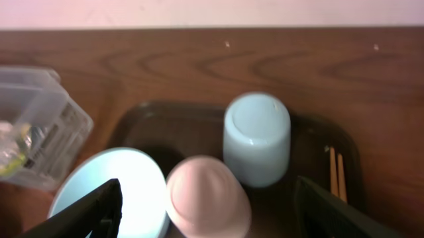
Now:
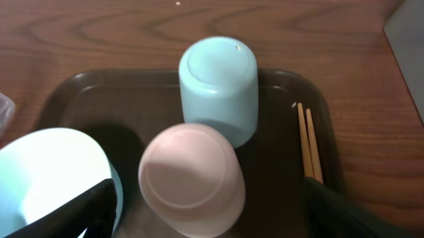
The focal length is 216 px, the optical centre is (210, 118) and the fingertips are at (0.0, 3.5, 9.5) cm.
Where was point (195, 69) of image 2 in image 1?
[238, 122]
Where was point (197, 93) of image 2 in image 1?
[238, 141]
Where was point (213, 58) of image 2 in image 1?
[254, 115]
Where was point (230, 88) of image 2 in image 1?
[265, 141]
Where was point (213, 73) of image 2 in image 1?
[253, 127]
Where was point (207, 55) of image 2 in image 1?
[249, 111]
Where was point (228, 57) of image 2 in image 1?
[266, 114]
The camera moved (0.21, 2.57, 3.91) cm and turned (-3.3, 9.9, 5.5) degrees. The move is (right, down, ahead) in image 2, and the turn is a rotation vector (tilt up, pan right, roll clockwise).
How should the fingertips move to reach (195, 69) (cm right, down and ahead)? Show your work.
Match in image 1: (238, 122)
Lens distortion: small
With the camera's turn undone = (238, 122) rotated by (3.3, -9.9, -5.5) degrees = (200, 109)
Parallax in y = 109 - 69 = 40 px
Pixels from centre = 109 - 118 = -9 px
Depth = (focal length × move down - pixels from centre × move ahead) / parallax = (216 × 2.57 - (-9) × 3.91) / 40 = (555.12 - (-35.19)) / 40 = 590.31 / 40 = 14.8 cm
Right of the camera = (x - centre x) × depth / focal length = (195 - 210) × 14.8 / 216 = -1.0 cm
Down from the camera = (y - centre y) × depth / focal length = (69 - 118) × 14.8 / 216 = -3.4 cm
From the fingertips = (right, down, depth) - fingertips = (-1.0, -3.4, 14.8) - (0.0, 3.5, 9.5) = (-1.0, -6.9, 5.3) cm
Between the fingers? no
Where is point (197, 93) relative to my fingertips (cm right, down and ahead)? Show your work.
Match in image 1: (238, 141)
Lens distortion: small
With the camera's turn undone = (238, 141) rotated by (3.3, -9.9, -5.5) degrees = (202, 127)
Parallax in y = 127 - 93 = 34 px
Pixels from centre = 127 - 118 = 9 px
Depth = (focal length × move down - pixels from centre × move ahead) / parallax = (216 × 2.57 - 9 × 3.91) / 34 = (555.12 - 35.19) / 34 = 519.93 / 34 = 15.3 cm
Right of the camera = (x - centre x) × depth / focal length = (197 - 210) × 15.3 / 216 = -0.9 cm
Down from the camera = (y - centre y) × depth / focal length = (93 - 118) × 15.3 / 216 = -1.8 cm
From the fingertips = (right, down, depth) - fingertips = (-0.9, -1.8, 15.3) - (0.0, 3.5, 9.5) = (-0.9, -5.3, 5.8) cm
Between the fingers? no
